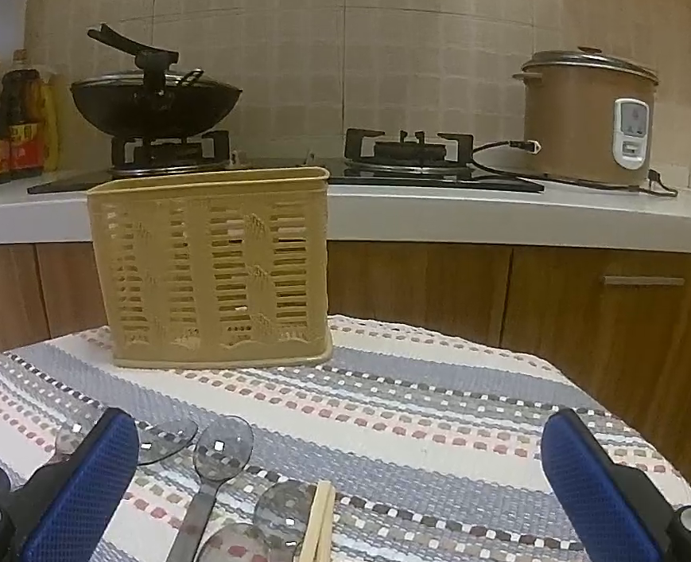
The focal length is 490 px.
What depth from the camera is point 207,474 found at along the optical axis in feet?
0.850

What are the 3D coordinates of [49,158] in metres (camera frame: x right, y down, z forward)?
(-0.713, -0.297, 1.001)

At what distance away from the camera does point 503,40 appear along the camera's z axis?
1.016m

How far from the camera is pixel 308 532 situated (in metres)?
0.219

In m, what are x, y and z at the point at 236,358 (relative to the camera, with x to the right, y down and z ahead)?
(-0.086, 0.061, 0.379)

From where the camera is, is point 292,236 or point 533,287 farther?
point 533,287

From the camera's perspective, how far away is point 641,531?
0.063 metres

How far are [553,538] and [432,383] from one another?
0.163 m

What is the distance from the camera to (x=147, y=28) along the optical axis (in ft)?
3.223

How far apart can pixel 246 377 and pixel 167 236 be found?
0.123 meters

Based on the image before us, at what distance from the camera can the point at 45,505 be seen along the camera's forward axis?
66mm

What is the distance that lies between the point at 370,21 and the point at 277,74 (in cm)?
24.3

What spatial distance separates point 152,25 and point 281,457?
1.082 metres

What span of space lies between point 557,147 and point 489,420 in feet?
2.191

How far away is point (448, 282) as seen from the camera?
575 millimetres

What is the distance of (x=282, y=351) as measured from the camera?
382mm

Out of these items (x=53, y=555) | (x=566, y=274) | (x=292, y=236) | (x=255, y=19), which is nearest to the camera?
(x=53, y=555)

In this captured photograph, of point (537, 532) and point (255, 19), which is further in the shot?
point (255, 19)

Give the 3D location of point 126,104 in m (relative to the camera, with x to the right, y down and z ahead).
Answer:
(-0.341, -0.274, 0.673)

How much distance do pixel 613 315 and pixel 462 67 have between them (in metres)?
0.702

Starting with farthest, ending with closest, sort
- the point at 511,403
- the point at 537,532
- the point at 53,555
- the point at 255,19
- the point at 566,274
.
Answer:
the point at 255,19
the point at 566,274
the point at 511,403
the point at 537,532
the point at 53,555

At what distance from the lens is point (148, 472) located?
10.17 inches

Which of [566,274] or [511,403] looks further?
[566,274]
